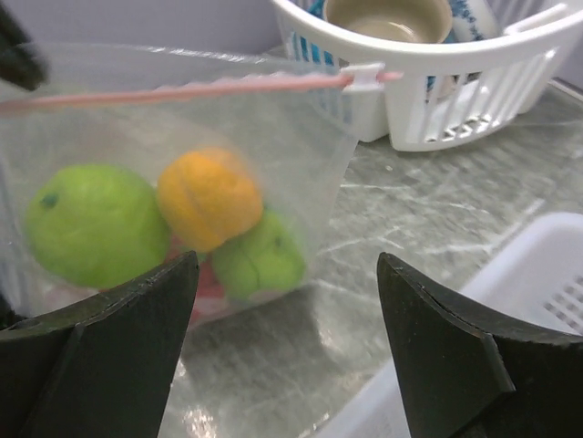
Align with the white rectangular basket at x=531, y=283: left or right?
Right
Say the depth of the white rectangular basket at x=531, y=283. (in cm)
About 30.0 centimetres
